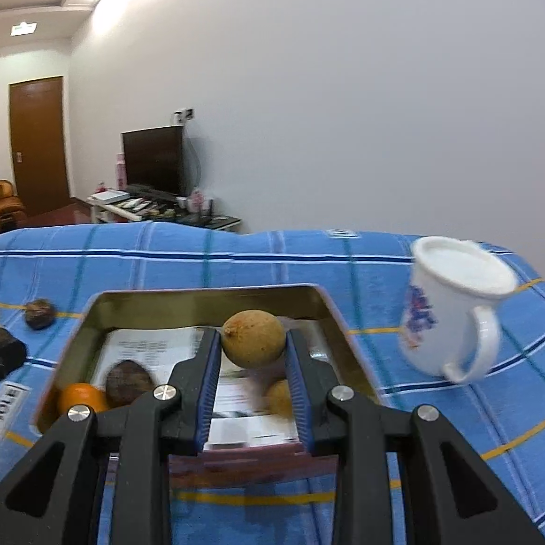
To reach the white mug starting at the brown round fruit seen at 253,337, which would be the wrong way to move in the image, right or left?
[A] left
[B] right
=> A
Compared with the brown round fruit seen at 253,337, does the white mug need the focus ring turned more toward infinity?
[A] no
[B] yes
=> B
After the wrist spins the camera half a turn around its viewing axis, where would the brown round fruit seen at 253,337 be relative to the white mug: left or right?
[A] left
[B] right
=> B
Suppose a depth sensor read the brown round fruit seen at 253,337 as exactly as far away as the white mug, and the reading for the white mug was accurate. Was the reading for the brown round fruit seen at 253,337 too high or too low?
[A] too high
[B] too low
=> A
